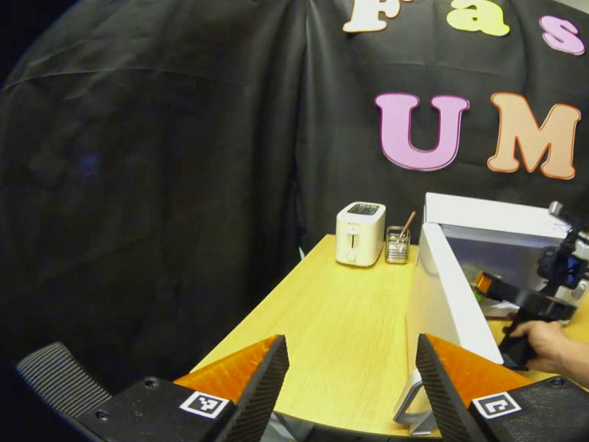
real distance the table at (330, 334) to the white toaster at (360, 233): 31.9 cm
the surface at (186, 199) distance from viewpoint: 57.1 cm
distance the surface at (186, 199) to the surface at (420, 76): 79.9 cm
the surface at (372, 358) ↔ the surface at (499, 82) distance: 94.6 cm
